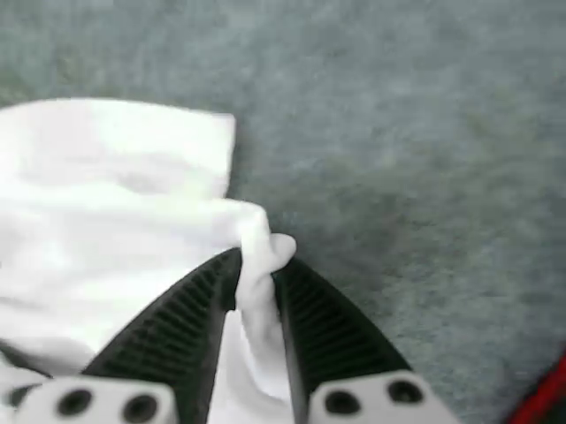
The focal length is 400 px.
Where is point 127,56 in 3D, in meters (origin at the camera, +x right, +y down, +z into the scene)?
(-0.041, -0.041, 0.110)

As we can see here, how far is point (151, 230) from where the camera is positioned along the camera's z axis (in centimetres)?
12.6

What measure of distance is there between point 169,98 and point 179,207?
0.032 m

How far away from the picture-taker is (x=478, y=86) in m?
0.110

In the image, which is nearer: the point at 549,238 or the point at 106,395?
the point at 106,395

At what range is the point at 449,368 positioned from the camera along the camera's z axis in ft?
0.519

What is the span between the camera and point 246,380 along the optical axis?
0.140 metres

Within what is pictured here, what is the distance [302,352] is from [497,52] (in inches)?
3.58

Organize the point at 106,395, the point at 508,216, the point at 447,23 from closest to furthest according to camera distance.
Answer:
the point at 106,395
the point at 447,23
the point at 508,216

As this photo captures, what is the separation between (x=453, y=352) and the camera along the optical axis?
0.507ft

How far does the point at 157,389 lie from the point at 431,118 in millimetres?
97

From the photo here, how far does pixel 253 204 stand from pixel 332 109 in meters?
0.037

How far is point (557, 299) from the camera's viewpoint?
14.2cm

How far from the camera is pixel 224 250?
0.131m

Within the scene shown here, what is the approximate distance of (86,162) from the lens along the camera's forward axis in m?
0.120

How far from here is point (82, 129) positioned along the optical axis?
116 mm

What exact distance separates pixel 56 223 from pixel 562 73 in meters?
0.152

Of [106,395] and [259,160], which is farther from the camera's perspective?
[259,160]

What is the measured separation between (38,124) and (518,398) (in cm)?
20.2

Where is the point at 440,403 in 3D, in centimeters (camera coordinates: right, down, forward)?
(2.9, 3.6, 7.3)

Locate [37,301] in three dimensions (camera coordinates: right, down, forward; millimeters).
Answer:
(-83, 32, 138)

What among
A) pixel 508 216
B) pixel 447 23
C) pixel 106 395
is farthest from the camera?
pixel 508 216

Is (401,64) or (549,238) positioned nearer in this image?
(401,64)
